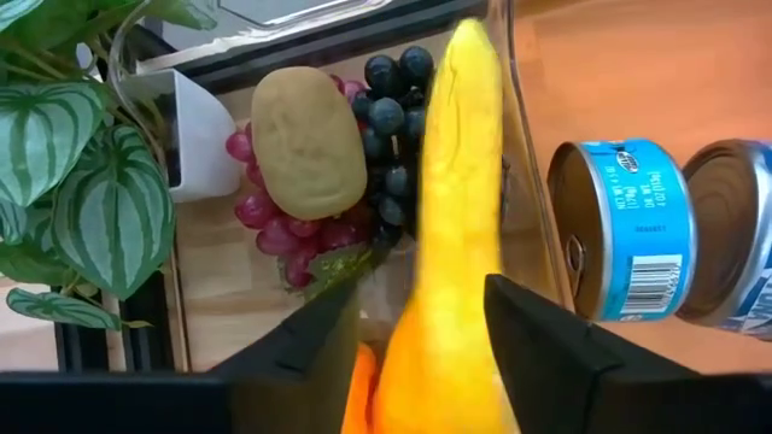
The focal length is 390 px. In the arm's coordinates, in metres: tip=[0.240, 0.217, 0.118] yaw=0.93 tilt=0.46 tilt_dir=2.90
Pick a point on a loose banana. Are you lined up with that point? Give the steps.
Loose banana: pixel (452, 241)
Where the gripper would land: (440, 274)
Gap right in the image ≈ 0.006 m
Gap up in the image ≈ 0.014 m
Image right, in the arm's axes = (cos(yaw), sin(yaw)) = (cos(0.93), sin(0.93)) = (0.598, 0.802)
Image up, in the arm's axes = (-sin(yaw), cos(yaw)) = (-0.802, 0.598)
Move = gap right × image right + gap up × image up = 0.006 × (0.598, 0.802) + 0.014 × (-0.802, 0.598) = (-0.008, 0.013) m
Goal = tip + move = (0.240, 0.217) + (-0.008, 0.013) = (0.232, 0.230) m
Distance to move = √((-0.008)² + 0.013²) = 0.015 m
Lined up (within 0.02 m)? 0.015 < 0.02, so yes
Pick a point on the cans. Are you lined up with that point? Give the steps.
Cans: pixel (610, 229)
Where the gripper would land: (440, 274)
Gap right in the image ≈ 0.064 m
Gap up in the image ≈ 0.018 m
Image right, in the arm's axes = (cos(yaw), sin(yaw)) = (cos(0.93), sin(0.93)) = (0.598, 0.802)
Image up, in the arm's axes = (-sin(yaw), cos(yaw)) = (-0.802, 0.598)
Move = gap right × image right + gap up × image up = 0.064 × (0.598, 0.802) + 0.018 × (-0.802, 0.598) = (0.024, 0.062) m
Goal = tip + move = (0.240, 0.217) + (0.024, 0.062) = (0.264, 0.279) m
Distance to move = √(0.024² + 0.062²) = 0.066 m
Lined up (within 0.02 m)? 0.066 ≥ 0.02, so no
